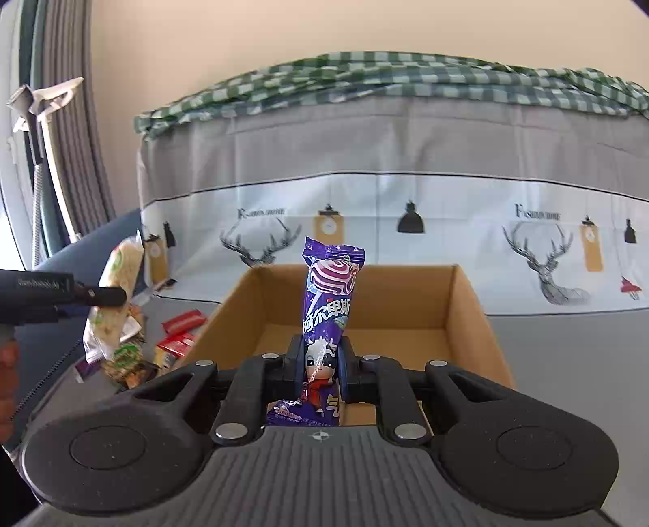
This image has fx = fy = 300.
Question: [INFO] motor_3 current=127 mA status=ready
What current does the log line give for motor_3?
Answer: 127 mA

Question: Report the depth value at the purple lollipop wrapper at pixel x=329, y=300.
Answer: I'd say 141mm.

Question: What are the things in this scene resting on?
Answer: A grey cloth-covered surface

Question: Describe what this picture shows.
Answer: A black gripper holds a small packet in front of an open brown box, with other colourful packets lying to the left and a second gripper holding one of them.

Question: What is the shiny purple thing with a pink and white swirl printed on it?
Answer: It is a wrapped candy or snack packet.

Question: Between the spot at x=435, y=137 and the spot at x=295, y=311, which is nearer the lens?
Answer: Should be the spot at x=295, y=311.

